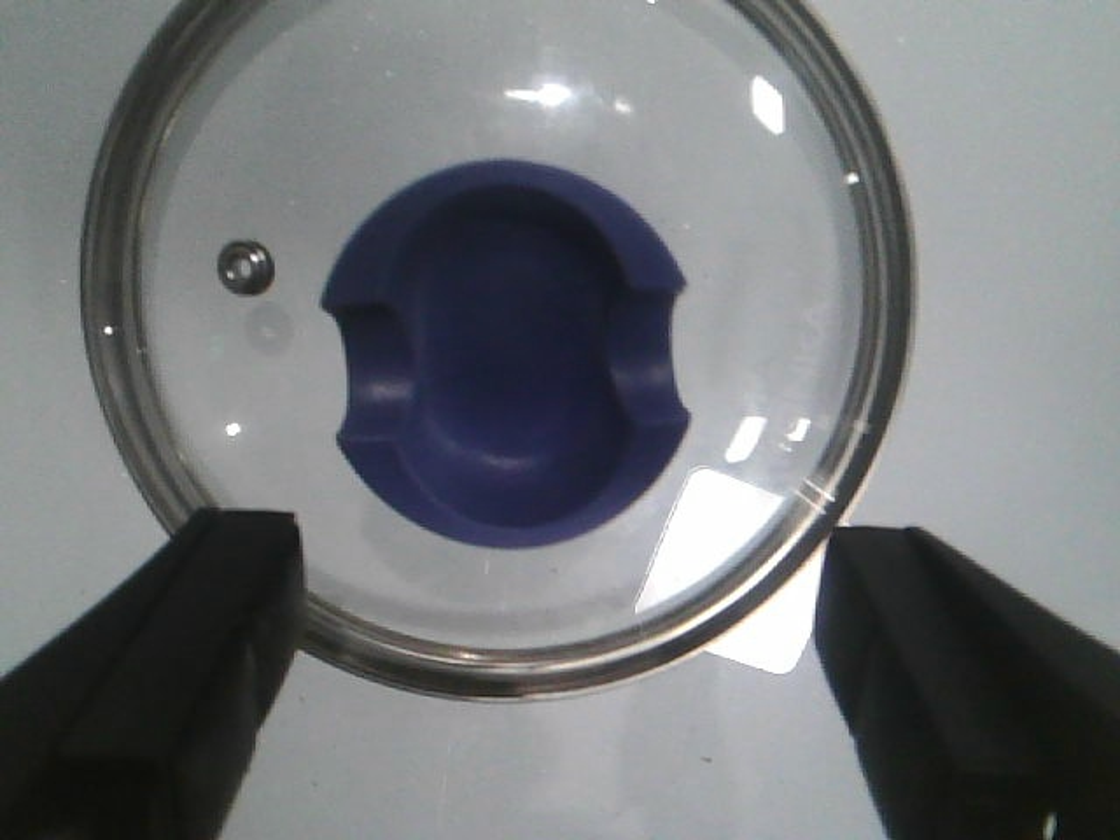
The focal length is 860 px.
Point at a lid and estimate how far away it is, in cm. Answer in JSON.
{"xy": [557, 375], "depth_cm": 14.4}
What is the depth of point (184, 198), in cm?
18.1
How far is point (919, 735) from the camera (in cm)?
7.9
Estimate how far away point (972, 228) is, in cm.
19.0
